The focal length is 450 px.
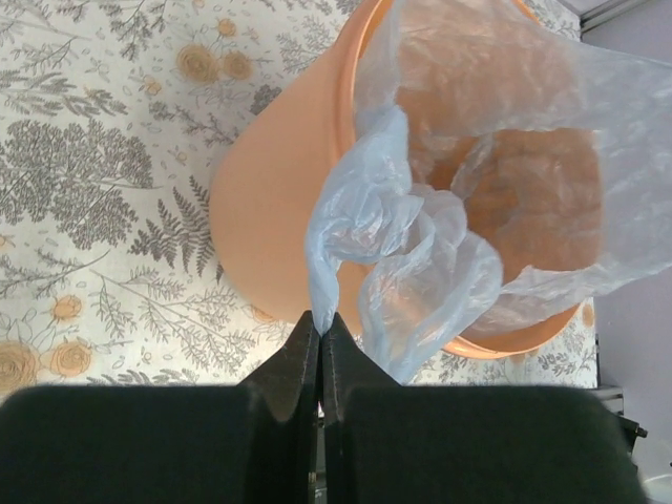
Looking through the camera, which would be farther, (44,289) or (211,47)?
(211,47)

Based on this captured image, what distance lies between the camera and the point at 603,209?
0.30 meters

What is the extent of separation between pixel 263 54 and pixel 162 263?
241mm

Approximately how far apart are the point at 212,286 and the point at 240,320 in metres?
0.04

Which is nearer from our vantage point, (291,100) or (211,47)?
(291,100)

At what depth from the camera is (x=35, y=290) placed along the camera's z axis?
33.4 centimetres

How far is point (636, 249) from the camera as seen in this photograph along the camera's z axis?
0.29 metres

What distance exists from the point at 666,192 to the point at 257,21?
0.40 m

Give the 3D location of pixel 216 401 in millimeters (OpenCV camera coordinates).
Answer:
(-9, 11, 33)

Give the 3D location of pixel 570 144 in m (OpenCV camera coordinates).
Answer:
(0.165, -0.076, 0.318)

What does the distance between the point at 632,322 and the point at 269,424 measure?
954mm

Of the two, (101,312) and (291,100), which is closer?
(291,100)

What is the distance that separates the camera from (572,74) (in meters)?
0.28

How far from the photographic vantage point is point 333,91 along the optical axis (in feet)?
0.71

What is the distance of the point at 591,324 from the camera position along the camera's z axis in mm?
783

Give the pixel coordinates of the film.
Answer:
(377, 215)

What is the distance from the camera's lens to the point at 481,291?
6.76 inches

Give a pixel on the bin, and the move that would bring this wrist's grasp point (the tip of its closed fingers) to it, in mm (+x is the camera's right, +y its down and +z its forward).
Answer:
(277, 210), offset (-33, -47, 140)

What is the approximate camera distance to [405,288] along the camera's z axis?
0.16 metres
